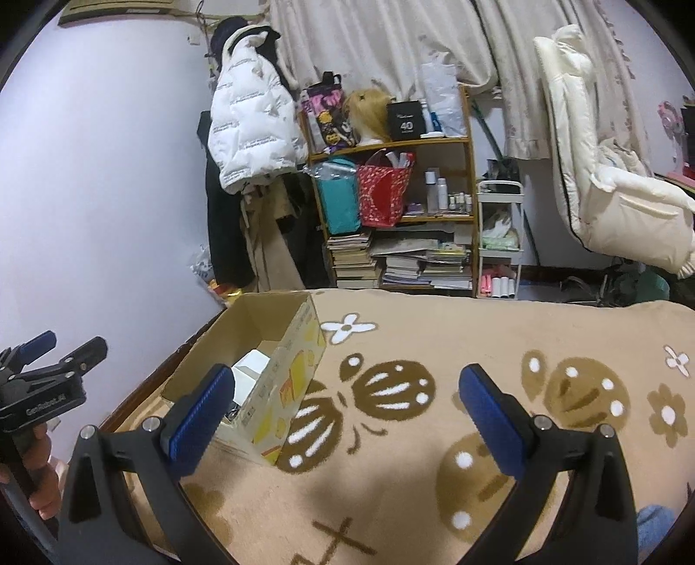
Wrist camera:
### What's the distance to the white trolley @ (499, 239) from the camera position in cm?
97

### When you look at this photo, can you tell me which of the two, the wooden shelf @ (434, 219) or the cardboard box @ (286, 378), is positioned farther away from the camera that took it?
wooden shelf

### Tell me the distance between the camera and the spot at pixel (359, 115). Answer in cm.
96

